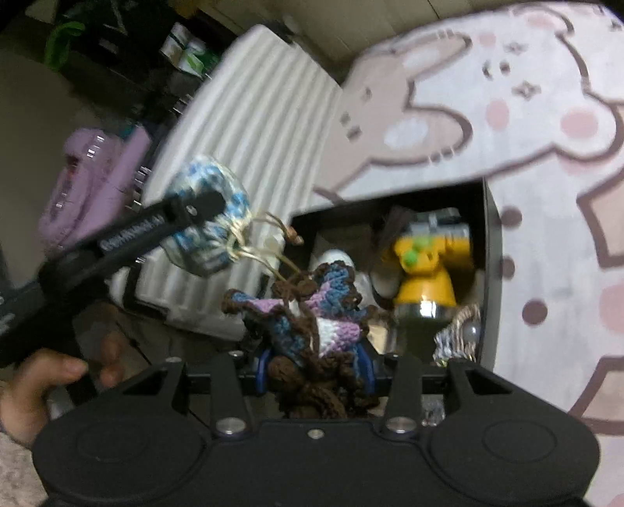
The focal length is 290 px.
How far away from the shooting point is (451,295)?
19.0 cm

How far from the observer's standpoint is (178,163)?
0.913ft

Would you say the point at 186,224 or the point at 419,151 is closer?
the point at 186,224

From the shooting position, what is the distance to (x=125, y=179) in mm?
557

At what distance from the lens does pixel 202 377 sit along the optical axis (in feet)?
0.27

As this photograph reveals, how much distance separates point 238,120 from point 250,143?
0.115ft

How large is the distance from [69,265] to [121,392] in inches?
3.07

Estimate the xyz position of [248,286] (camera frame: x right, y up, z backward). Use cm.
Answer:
(-8.7, -2.0, -35.2)

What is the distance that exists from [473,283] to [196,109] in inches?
14.31

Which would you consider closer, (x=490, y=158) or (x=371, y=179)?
(x=490, y=158)

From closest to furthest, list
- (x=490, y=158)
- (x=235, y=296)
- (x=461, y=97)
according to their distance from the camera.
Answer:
1. (x=235, y=296)
2. (x=490, y=158)
3. (x=461, y=97)

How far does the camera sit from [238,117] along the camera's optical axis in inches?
12.84

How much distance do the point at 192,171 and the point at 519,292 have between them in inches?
10.34

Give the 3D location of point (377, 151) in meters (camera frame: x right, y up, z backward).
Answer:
(0.074, 0.149, -0.338)

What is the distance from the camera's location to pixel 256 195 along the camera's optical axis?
355 mm

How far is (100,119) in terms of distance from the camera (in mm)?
641

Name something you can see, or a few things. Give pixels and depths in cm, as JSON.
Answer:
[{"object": "blue-floral brocade pouch", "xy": [203, 249], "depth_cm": 18.9}, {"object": "purple-blue crocheted pouch", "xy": [312, 312], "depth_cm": 11.8}, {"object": "open black box", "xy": [492, 249], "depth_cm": 15.7}]

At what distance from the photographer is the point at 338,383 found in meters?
0.11
